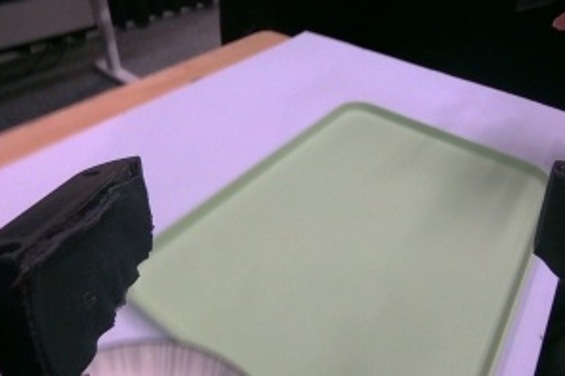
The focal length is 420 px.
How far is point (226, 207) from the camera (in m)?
0.396
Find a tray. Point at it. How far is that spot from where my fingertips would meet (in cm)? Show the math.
Where the fingertips would meet: pixel (339, 188), depth ~ 11.4 cm
Tray: pixel (338, 273), depth ~ 34.4 cm
Ahead = object depth - fingertip depth = 34.4 - 11.4 = 23.0 cm
Right of the fingertips ~ 1.9 cm
Down from the fingertips ~ 8.6 cm
Straight-line distance = sqrt(ahead**2 + right**2 + down**2) = sqrt(23.0**2 + 1.9**2 + 8.6**2) = 24.6 cm
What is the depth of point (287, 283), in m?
0.332
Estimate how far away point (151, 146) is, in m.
0.472
